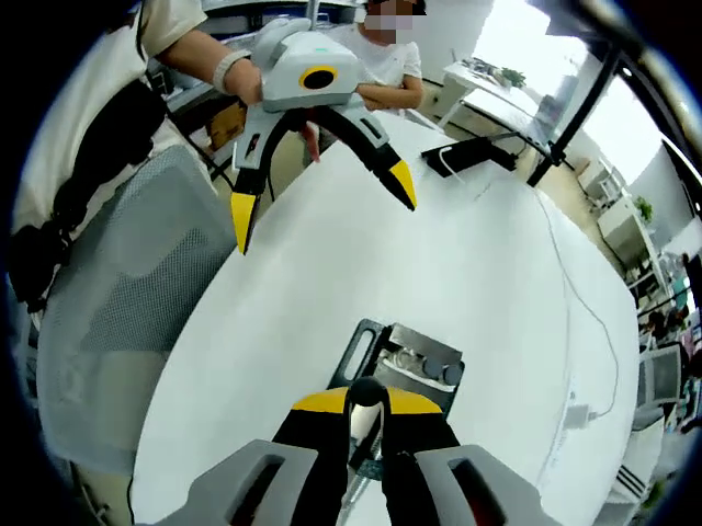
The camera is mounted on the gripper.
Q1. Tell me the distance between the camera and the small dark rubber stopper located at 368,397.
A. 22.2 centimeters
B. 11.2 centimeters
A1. B.

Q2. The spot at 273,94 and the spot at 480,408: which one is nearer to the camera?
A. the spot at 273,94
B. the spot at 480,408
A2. A.

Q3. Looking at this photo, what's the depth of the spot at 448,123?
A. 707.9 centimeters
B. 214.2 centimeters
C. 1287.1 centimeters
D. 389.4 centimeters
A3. B.

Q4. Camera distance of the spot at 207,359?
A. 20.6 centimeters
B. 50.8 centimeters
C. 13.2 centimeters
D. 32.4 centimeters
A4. A.

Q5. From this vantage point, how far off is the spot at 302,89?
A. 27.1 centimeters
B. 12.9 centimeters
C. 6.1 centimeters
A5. B.

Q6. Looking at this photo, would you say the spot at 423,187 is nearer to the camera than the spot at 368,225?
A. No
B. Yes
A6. A.

